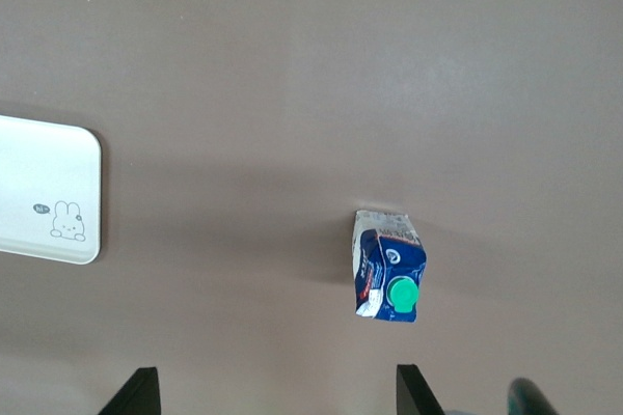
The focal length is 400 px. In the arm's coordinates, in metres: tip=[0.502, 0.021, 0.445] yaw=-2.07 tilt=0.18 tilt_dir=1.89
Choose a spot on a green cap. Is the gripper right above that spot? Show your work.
Green cap: pixel (402, 288)
Going straight down, the gripper lands at: (329, 193)
Gap right in the image ≈ 0.083 m
Gap up in the image ≈ -0.067 m
Image right, in the arm's axes = (cos(yaw), sin(yaw)) = (cos(-2.07), sin(-2.07)) = (-0.479, -0.878)
Image up, in the arm's axes = (-sin(yaw), cos(yaw)) = (0.878, -0.479)
Move = gap right × image right + gap up × image up = 0.083 × (-0.479, -0.878) + (-0.067) × (0.878, -0.479) = (-0.099, -0.041) m
Goal = tip + move = (0.502, 0.021) + (-0.099, -0.041) = (0.403, -0.020) m
Length of the move = √((-0.099)² + (-0.041)²) = 0.107 m
Lined up (within 0.02 m)? 0.107 ≥ 0.02, so no
